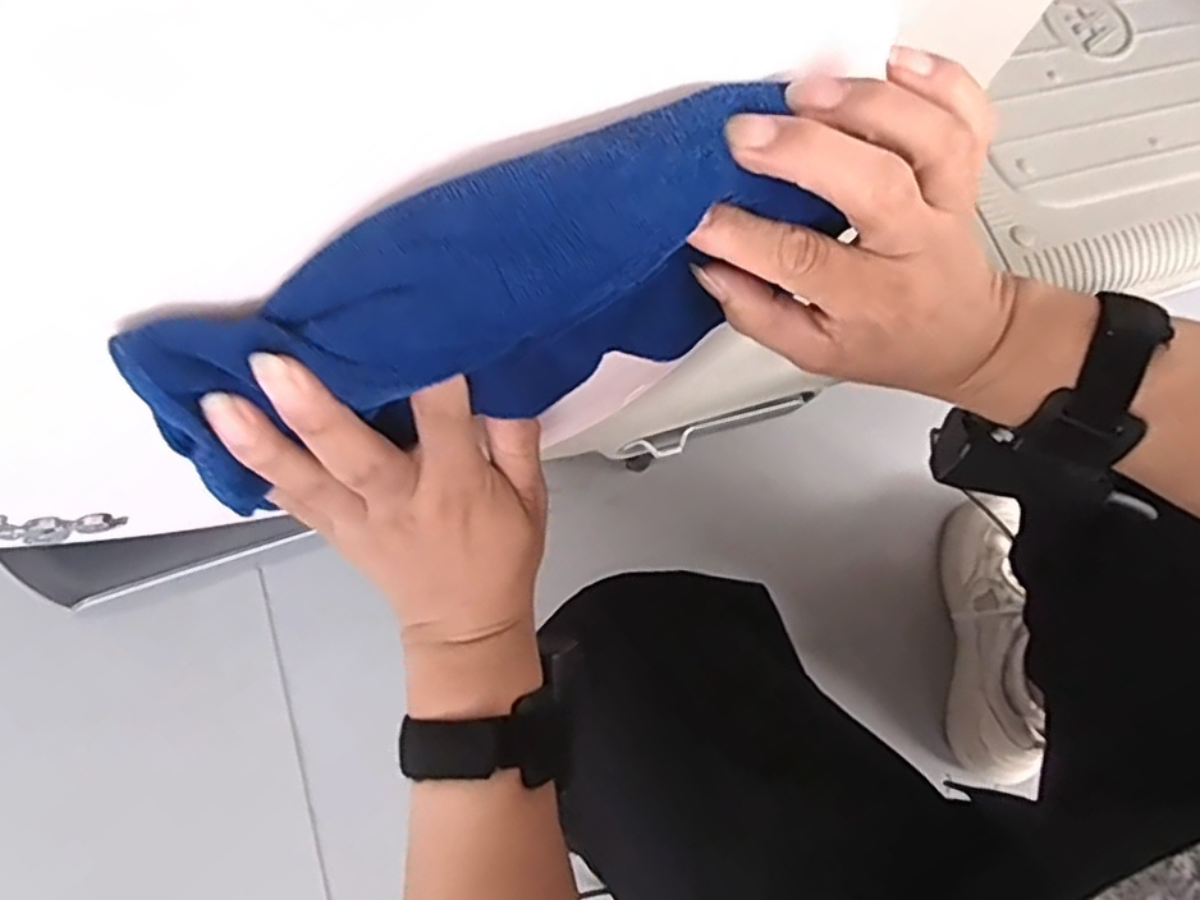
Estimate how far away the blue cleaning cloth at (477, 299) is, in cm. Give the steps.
Opposite edges: (164, 443), (790, 186)
Actual span ~ 21.3 cm
Span in pixels = sqrt((790 - 164)**2 + (443 - 186)**2) = 677 px
Focal length ~ 810 px
Distance = focal length * actual span / span in pixels = 810 * 21.3 / 677 = 25.5 cm
